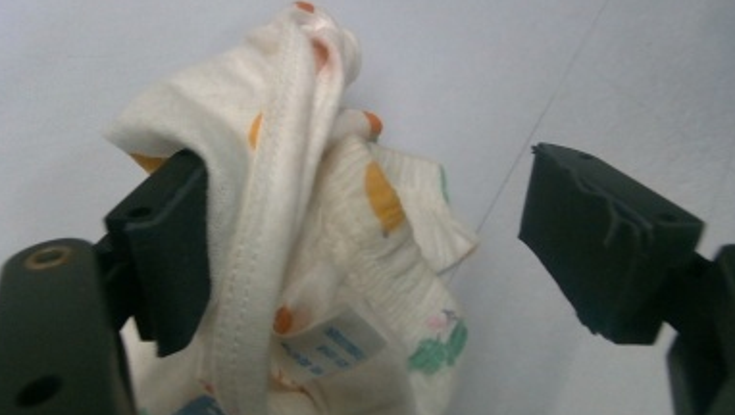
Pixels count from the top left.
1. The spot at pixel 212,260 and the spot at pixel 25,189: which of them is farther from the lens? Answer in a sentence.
Of the spot at pixel 212,260 and the spot at pixel 25,189, the more distant from the viewpoint is the spot at pixel 25,189.
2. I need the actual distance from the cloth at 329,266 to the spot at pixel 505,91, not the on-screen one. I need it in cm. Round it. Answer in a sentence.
The real-world distance between the cloth at 329,266 and the spot at pixel 505,91 is approximately 14 cm.
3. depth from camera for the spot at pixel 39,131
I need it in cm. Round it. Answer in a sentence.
The spot at pixel 39,131 appears at a camera distance of 15 cm.
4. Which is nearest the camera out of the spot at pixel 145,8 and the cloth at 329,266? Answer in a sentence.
In the depth comparison of the spot at pixel 145,8 and the cloth at 329,266, the closer one is the cloth at 329,266.
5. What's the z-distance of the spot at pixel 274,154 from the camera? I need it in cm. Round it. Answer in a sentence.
The picture puts the spot at pixel 274,154 at a depth of 9 cm.
